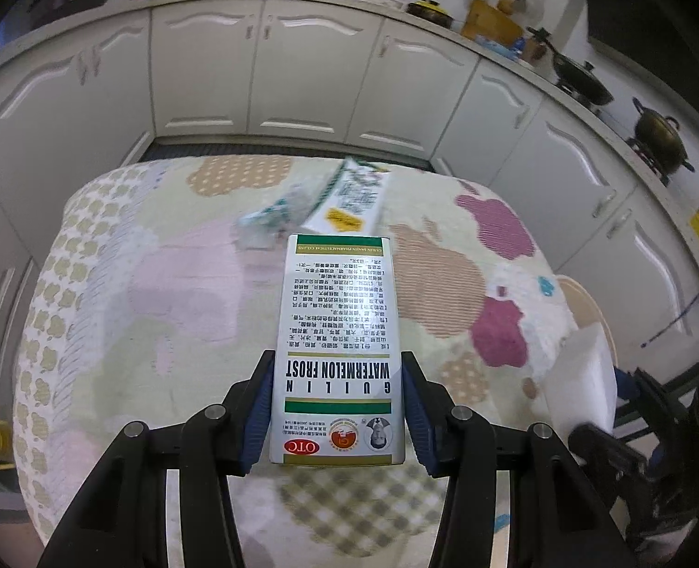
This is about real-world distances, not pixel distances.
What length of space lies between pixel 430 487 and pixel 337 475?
0.211 ft

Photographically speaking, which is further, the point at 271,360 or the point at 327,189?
the point at 327,189

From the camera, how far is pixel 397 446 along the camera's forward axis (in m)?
0.093

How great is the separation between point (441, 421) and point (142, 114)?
1354 mm

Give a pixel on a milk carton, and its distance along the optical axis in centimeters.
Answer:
(351, 206), 21.5 centimeters

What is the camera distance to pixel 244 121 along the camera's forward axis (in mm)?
1066

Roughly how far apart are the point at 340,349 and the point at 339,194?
5.75 inches

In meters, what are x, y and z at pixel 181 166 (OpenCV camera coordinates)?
(-0.179, -0.129, 0.250)

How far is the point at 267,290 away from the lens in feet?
0.662

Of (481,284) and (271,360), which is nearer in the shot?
(271,360)

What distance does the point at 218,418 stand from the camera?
7.1 cm

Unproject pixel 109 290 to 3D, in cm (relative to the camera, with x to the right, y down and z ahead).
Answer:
(-18.4, 0.4, 16.2)

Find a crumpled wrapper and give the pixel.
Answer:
[268,217]

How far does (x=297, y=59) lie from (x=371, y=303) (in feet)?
3.894

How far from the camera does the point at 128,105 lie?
657 mm

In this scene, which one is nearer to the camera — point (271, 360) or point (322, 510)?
point (271, 360)

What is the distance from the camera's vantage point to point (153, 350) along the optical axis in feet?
0.501

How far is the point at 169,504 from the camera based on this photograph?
102 millimetres

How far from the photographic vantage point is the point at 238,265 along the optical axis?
8.13 inches
